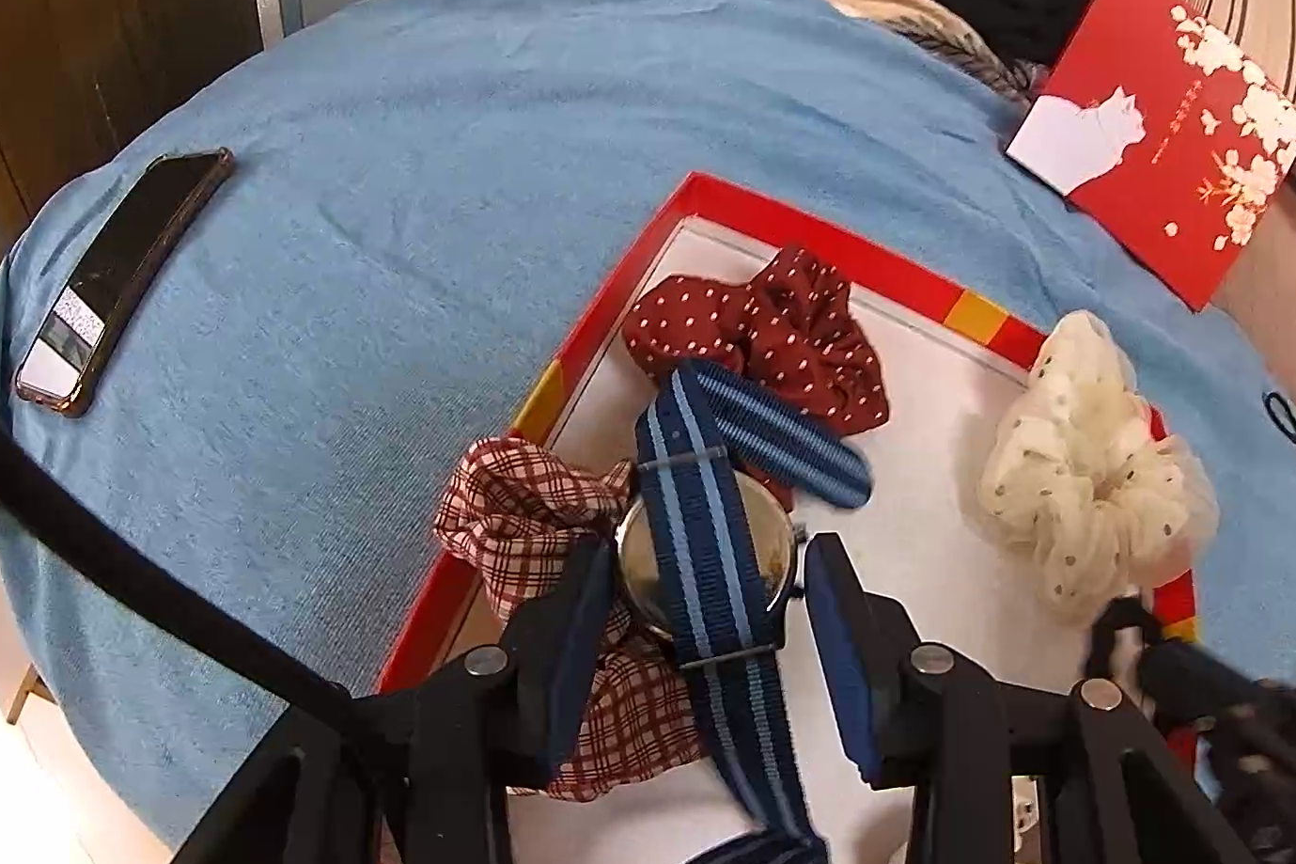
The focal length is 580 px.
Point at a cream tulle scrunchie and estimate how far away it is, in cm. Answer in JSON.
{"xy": [1084, 486], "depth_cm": 17.9}
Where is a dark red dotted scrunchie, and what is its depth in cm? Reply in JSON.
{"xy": [764, 336], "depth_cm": 17.1}
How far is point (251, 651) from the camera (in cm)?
4.2
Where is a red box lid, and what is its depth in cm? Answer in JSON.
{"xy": [1168, 148], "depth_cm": 33.9}
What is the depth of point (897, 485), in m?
0.196
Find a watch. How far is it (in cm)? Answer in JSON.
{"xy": [708, 571], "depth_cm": 11.5}
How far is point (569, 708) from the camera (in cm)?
7.6
